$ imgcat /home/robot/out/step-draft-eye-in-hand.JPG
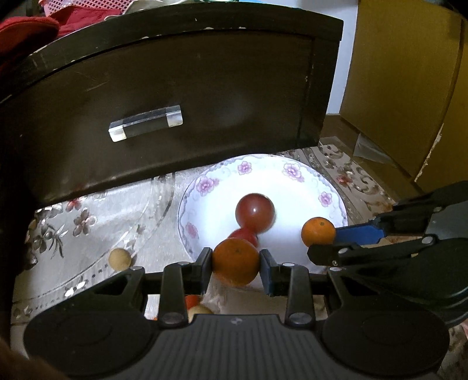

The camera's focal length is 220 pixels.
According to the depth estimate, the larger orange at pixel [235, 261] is 134 millimeters from the camera.
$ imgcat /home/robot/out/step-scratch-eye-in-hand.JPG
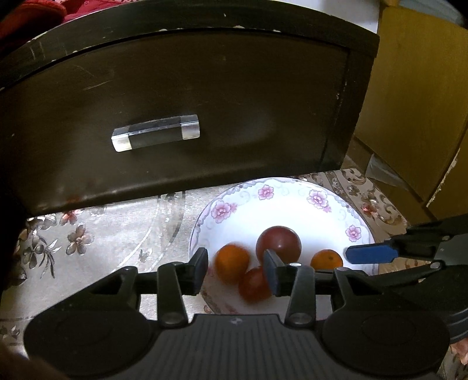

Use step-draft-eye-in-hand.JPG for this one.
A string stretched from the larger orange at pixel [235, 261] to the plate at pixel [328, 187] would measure 165 millimeters.
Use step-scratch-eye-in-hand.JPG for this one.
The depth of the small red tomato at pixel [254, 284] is 167 millimeters.
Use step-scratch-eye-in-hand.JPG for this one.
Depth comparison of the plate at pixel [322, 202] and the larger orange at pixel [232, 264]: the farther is the plate.
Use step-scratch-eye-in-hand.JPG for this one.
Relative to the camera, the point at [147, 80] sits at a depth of 169 millimeters.
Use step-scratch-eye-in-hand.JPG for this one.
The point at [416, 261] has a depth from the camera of 203 millimeters.
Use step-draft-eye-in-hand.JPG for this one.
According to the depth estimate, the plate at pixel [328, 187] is 244 millimeters from the camera.
